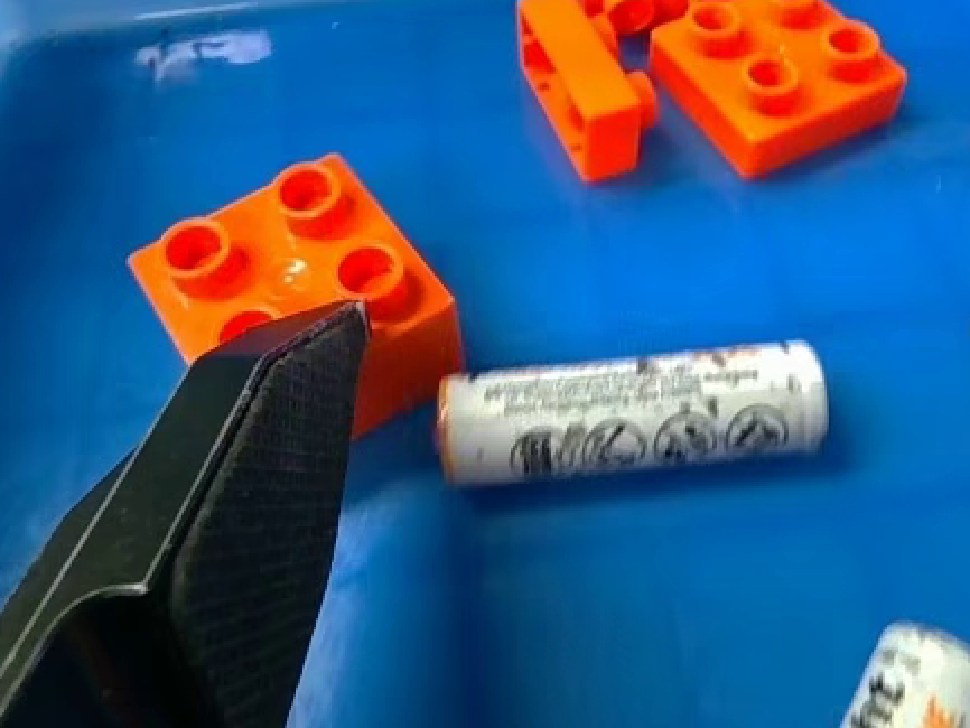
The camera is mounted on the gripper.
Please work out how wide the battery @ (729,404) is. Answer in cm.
1.4

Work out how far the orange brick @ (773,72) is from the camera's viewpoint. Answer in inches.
5.9

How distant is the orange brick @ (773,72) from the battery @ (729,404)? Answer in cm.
6.5

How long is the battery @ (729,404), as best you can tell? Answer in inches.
1.9

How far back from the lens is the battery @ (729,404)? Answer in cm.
11.2

